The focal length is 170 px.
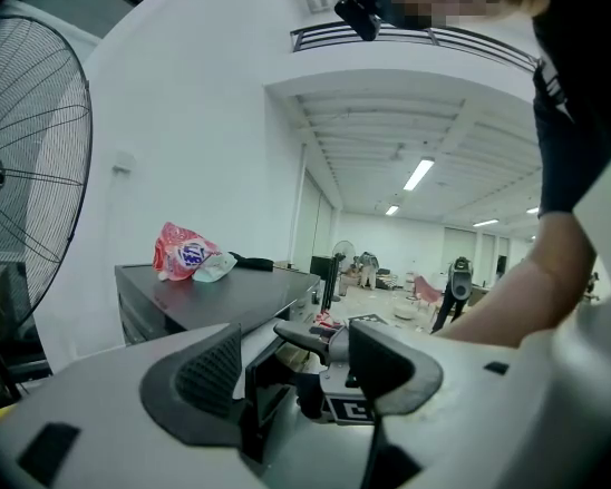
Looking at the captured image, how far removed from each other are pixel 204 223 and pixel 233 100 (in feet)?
3.18

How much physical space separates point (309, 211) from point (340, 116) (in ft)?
6.82

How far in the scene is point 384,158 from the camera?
2720mm

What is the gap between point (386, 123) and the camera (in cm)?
182.5

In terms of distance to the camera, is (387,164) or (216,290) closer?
(216,290)

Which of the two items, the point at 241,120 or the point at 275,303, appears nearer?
the point at 275,303

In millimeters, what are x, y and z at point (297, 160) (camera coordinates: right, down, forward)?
(-114, -1225, 2280)

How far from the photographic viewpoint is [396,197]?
434.5 cm

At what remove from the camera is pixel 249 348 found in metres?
0.23

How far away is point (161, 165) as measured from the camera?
638 mm

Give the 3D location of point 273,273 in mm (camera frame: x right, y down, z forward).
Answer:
(-135, 125, 701)

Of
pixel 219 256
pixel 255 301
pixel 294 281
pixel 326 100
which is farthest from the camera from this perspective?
pixel 326 100

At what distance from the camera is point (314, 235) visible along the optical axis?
432.5 cm

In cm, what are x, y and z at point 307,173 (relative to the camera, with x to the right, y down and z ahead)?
(4.3, -145.5, 323.9)

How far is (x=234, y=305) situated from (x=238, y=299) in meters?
0.04

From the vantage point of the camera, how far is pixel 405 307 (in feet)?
10.30

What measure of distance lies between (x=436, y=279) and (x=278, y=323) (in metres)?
5.78

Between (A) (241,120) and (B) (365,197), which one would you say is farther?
(B) (365,197)

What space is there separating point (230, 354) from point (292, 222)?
92.01 inches

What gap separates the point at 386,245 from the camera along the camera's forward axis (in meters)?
4.87

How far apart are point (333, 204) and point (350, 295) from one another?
274.1 cm

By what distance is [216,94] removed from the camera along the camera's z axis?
31.81 inches

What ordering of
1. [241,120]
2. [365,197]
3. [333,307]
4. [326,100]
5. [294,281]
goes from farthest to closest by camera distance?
[365,197] > [333,307] > [326,100] > [241,120] > [294,281]
